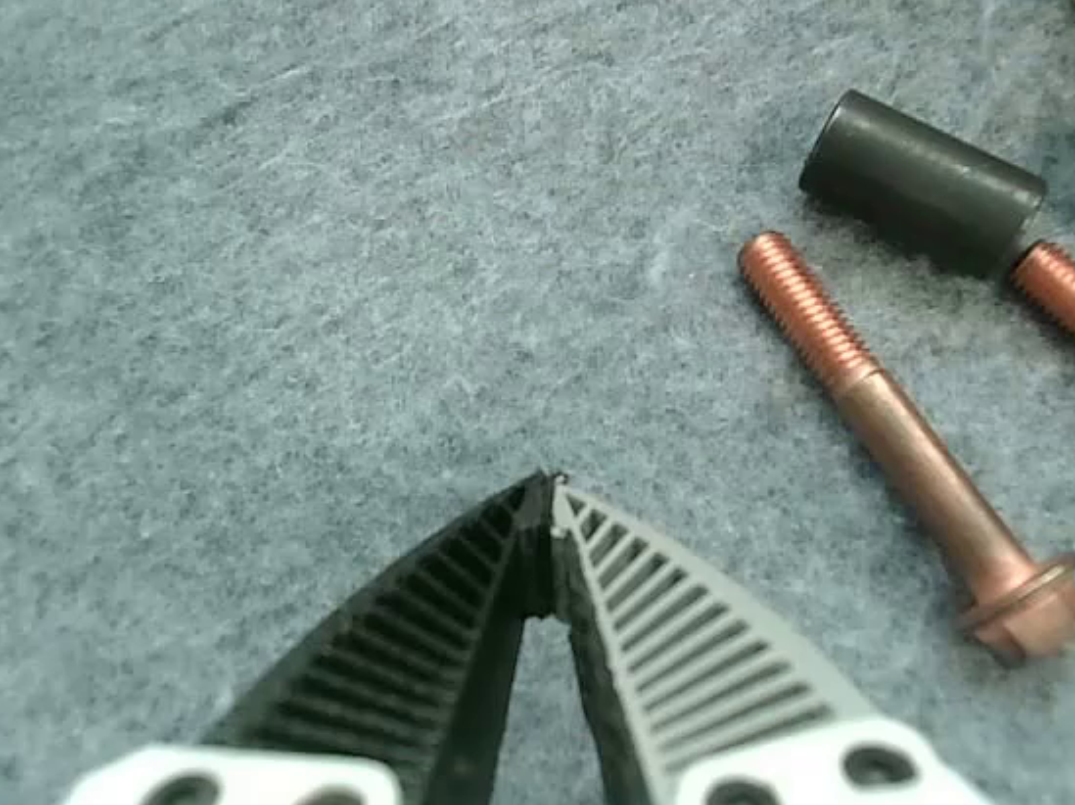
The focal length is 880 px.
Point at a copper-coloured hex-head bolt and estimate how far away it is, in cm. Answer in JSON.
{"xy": [1030, 608], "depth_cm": 12.2}
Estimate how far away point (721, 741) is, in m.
0.081
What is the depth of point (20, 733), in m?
0.148
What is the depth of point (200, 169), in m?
0.169
